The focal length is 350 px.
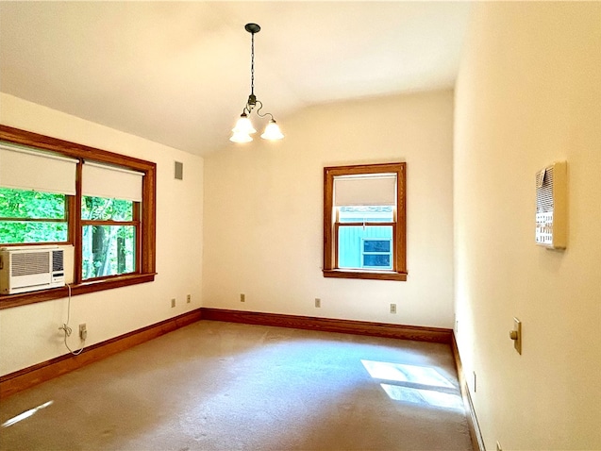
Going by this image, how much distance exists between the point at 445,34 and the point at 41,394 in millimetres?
4494

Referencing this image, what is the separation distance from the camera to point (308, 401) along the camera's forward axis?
2.77 m

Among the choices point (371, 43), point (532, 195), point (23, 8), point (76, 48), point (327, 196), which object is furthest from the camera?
point (327, 196)

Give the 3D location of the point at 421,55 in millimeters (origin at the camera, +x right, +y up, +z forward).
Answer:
(1149, 1621, 3309)

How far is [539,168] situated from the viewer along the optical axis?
104cm

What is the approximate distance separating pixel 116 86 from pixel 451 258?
3995mm

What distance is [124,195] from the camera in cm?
404

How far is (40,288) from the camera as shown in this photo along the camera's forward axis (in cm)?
307

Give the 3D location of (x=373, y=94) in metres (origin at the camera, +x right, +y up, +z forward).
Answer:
(0.90, 1.62, 4.31)

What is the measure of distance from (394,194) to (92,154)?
3466 millimetres

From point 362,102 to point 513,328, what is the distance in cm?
375

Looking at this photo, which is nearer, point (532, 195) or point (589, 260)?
point (589, 260)

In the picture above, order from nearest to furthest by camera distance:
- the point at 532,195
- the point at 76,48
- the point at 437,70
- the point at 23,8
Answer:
the point at 532,195, the point at 23,8, the point at 76,48, the point at 437,70

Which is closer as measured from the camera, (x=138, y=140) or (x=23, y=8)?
(x=23, y=8)

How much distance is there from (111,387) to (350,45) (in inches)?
143

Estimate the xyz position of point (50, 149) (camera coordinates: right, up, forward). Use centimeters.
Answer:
(-229, 69, 318)

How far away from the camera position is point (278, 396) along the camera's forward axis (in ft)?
9.33

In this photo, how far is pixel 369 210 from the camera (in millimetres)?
4581

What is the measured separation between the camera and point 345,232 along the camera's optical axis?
470 cm

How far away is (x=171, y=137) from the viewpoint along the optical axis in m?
4.40

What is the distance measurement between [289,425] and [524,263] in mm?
1948

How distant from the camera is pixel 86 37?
8.33 feet

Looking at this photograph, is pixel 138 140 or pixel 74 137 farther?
pixel 138 140
